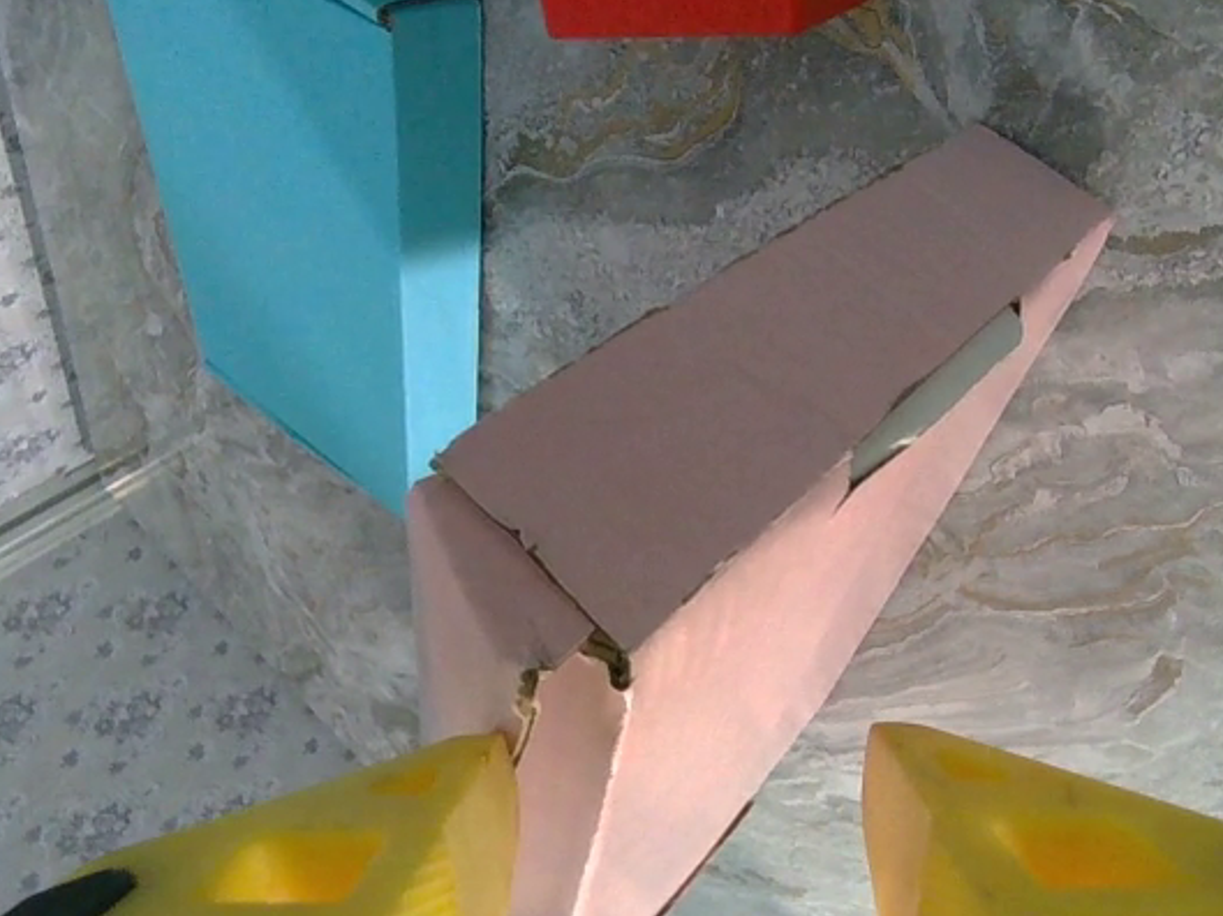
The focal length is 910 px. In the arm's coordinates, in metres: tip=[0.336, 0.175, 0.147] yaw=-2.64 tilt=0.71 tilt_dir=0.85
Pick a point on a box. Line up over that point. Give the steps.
Box: at (660, 551)
Spot straight below the gripper: (1107, 280)
Error right in the image ≈ -0.012 m
Error up in the image ≈ 0.015 m (measured in the arm's xy plane; from this camera angle, the point appears below the landing spot)
Image right, in the arm's axes = (cos(yaw), sin(yaw)) = (cos(-2.64), sin(-2.64)) = (-0.877, -0.481)
Image up, in the arm's axes = (-sin(yaw), cos(yaw)) = (0.481, -0.877)
Move = error right × image right + error up × image up = -0.012 × (-0.877, -0.481) + 0.015 × (0.481, -0.877) = (0.018, -0.007) m
Target = tip + move = (0.336, 0.175) + (0.018, -0.007) = (0.354, 0.168) m
Distance to move = √(0.018² + (-0.007)²) = 0.019 m
Already lined up (within 0.02 m)? 0.019 < 0.02, so yes
